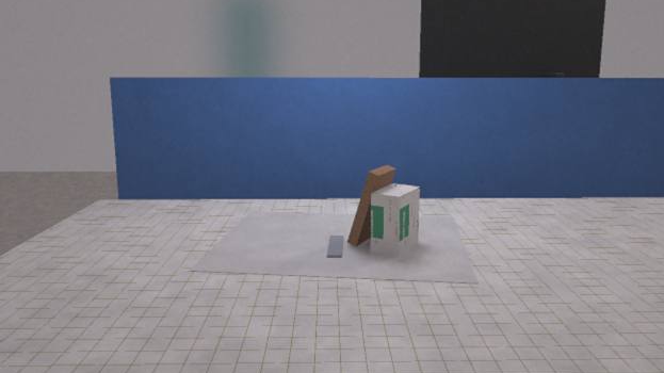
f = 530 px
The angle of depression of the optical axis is 12°.
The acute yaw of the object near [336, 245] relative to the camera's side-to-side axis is 87°.
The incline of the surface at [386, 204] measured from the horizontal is 90°.
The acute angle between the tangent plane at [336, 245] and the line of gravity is 89°.
